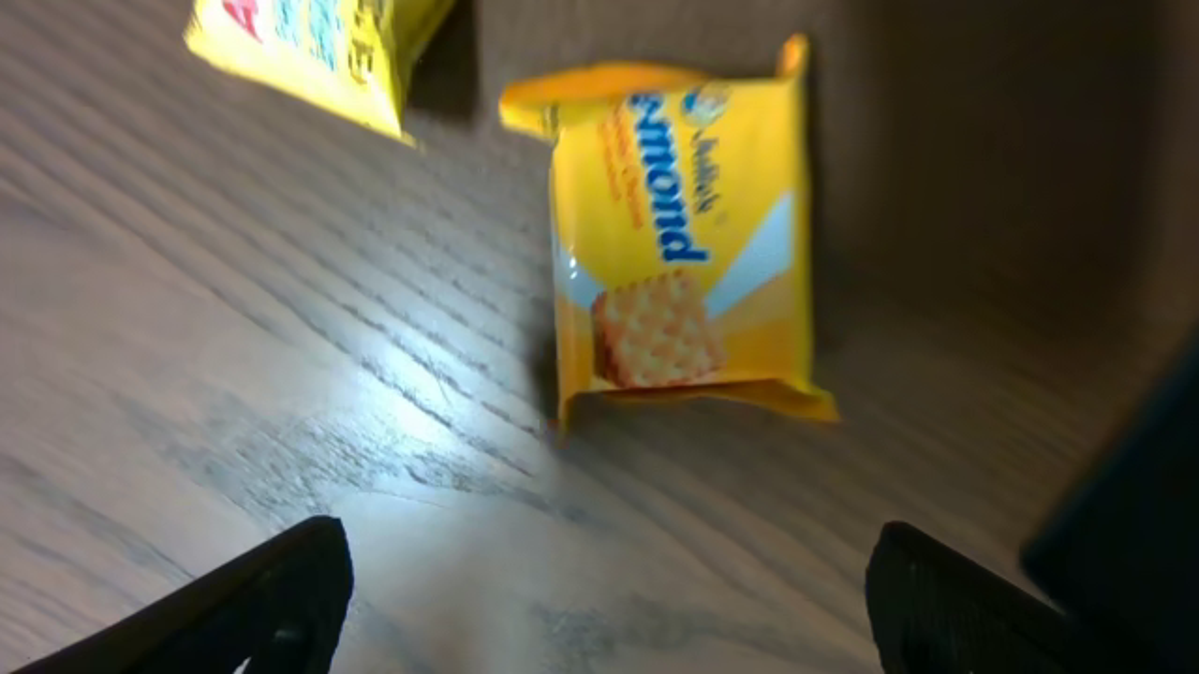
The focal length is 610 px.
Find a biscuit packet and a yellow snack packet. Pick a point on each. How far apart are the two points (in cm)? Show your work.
Biscuit packet: pixel (680, 195), depth ≈ 11.3 cm
Yellow snack packet: pixel (330, 49), depth ≈ 10.9 cm
Offset in the image plane ≈ 6.9 cm
Depth offset = 11.3 - 10.9 = 0.4 cm
Total distance = √(offset in the image plane² + depth offset²) = √(6.9² + 0.4²) = 6.9 cm
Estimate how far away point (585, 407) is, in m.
0.149
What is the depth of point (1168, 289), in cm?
13.6
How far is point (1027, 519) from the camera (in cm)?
14.8
